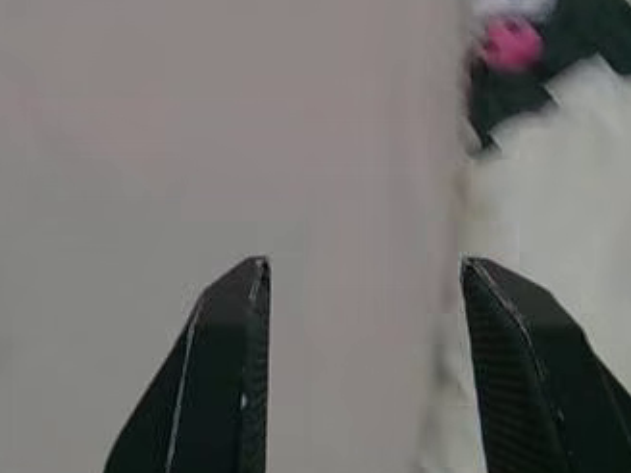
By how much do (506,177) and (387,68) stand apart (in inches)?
7.22

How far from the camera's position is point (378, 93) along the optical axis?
1.817 feet

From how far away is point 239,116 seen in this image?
1.796ft

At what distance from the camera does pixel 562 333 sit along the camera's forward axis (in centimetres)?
8.7

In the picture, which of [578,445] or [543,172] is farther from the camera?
[543,172]

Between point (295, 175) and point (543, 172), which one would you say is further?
point (295, 175)

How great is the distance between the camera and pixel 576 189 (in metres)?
0.413

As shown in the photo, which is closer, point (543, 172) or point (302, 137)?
point (543, 172)

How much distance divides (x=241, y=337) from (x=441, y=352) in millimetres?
353

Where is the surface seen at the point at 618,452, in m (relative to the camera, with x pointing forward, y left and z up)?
(0.075, -0.028, -0.020)

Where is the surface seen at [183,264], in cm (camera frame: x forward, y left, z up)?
(46.7, 7.8, -1.6)

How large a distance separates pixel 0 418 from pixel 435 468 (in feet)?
0.737

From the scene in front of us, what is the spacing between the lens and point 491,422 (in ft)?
0.320

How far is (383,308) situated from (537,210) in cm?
10.2

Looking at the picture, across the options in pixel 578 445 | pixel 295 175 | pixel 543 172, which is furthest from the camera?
pixel 295 175

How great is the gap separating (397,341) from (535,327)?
347mm

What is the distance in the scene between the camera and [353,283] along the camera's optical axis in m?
0.456

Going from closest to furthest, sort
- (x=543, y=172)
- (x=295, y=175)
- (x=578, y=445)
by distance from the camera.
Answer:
1. (x=578, y=445)
2. (x=543, y=172)
3. (x=295, y=175)

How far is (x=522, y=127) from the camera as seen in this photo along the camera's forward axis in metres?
0.452

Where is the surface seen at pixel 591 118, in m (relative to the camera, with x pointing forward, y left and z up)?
(0.453, -0.160, 0.069)

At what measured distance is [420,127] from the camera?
1.741 feet

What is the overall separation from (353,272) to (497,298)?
0.363 m

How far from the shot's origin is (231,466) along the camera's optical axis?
0.072 m
